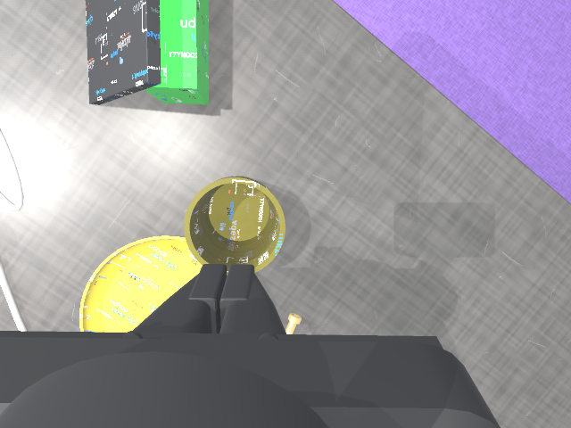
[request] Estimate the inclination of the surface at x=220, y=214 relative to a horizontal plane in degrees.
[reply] 0 deg
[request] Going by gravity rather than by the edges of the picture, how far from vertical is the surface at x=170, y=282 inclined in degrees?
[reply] 90 deg
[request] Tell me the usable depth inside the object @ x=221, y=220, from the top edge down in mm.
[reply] 94 mm
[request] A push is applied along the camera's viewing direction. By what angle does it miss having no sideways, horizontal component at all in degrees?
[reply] 9 deg
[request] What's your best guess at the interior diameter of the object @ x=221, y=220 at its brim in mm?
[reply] 63 mm
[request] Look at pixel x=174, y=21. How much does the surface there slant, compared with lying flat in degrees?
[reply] 0 deg
